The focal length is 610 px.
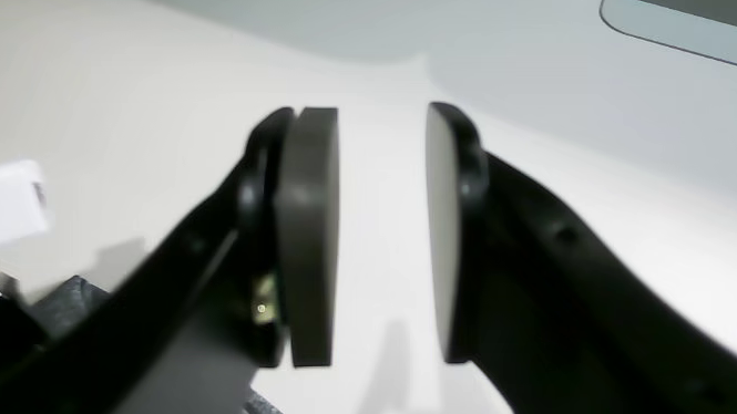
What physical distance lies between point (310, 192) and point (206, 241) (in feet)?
0.055

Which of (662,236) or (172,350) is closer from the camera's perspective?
(172,350)

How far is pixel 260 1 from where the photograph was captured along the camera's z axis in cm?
57.4

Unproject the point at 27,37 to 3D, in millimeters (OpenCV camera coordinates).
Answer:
(-302, -151, 531)

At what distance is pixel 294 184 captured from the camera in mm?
89

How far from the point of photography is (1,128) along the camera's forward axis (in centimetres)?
46.8

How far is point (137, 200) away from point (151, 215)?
1.7cm

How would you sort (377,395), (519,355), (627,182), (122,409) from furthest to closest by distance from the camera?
(627,182) > (377,395) > (519,355) > (122,409)

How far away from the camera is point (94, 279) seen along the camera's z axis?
1.308 ft

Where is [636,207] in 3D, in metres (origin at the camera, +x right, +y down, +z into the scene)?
(0.198, 0.000, 0.445)

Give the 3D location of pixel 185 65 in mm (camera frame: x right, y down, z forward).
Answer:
(-157, -122, 519)

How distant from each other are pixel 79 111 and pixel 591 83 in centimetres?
43.0

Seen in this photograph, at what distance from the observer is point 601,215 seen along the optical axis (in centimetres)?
43.9

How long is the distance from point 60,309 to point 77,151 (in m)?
0.134

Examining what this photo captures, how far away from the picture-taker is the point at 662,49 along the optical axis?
55.6cm

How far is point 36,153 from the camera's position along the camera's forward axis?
0.457 m

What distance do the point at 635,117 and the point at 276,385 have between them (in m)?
0.358

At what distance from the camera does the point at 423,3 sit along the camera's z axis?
0.582 m

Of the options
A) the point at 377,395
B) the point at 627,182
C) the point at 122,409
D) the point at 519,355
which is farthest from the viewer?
the point at 627,182

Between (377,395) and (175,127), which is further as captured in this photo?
(175,127)

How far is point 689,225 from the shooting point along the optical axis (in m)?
0.438
